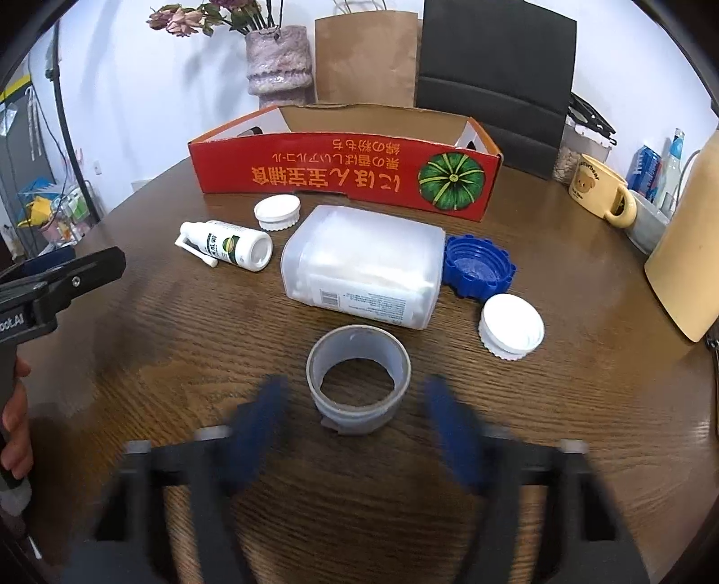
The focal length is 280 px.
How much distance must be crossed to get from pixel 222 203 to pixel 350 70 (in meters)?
0.362

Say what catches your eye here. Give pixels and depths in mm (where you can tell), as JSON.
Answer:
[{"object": "white spray bottle", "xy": [229, 245], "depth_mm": 172}, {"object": "blue lid", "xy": [478, 267], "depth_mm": 185}, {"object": "grey ring-shaped cup", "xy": [354, 415]}]

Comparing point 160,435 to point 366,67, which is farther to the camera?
point 366,67

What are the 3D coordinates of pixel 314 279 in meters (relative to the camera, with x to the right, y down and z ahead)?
(-0.021, -0.013, 0.140)

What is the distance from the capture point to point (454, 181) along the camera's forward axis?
0.211 meters

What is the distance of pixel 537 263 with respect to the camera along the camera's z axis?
0.200 meters

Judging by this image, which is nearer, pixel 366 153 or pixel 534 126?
pixel 366 153

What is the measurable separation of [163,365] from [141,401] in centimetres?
2.8

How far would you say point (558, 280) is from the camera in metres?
0.187

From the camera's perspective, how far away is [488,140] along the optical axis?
219mm

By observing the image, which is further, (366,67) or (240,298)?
(366,67)

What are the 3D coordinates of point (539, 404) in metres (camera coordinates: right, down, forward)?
(0.103, 0.055, 0.121)

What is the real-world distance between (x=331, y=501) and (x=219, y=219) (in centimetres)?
25.4

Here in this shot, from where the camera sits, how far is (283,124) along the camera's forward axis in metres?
0.389

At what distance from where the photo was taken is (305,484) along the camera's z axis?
10.1cm

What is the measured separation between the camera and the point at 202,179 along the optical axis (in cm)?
26.9

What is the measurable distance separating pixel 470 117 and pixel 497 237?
0.242 meters

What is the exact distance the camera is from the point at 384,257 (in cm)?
13.8
